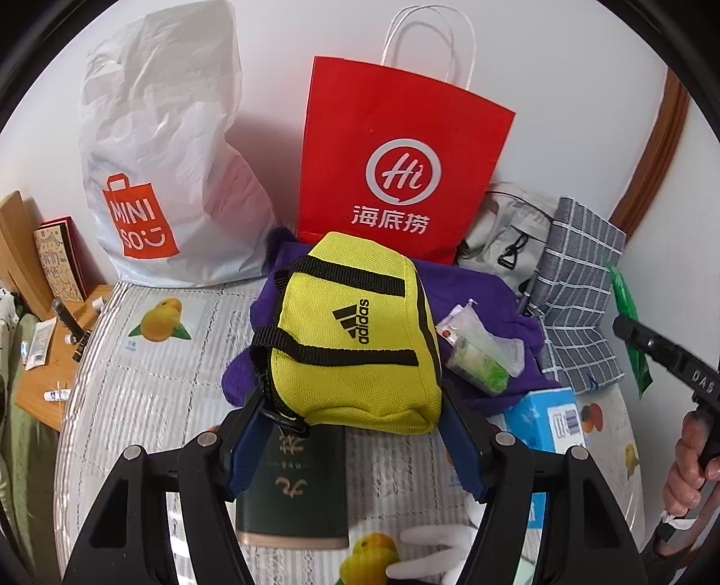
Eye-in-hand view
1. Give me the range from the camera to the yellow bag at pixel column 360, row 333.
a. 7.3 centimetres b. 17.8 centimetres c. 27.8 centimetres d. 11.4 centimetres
d.
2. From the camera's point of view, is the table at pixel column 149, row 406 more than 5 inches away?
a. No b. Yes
b.
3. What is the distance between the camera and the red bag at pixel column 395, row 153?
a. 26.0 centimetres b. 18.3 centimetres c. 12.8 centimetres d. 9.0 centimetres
a.
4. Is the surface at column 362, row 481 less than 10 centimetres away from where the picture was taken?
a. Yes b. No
b.
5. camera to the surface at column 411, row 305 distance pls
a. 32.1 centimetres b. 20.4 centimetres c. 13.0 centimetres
c.
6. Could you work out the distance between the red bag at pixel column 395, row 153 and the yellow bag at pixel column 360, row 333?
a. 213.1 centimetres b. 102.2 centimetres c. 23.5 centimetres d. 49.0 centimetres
c.
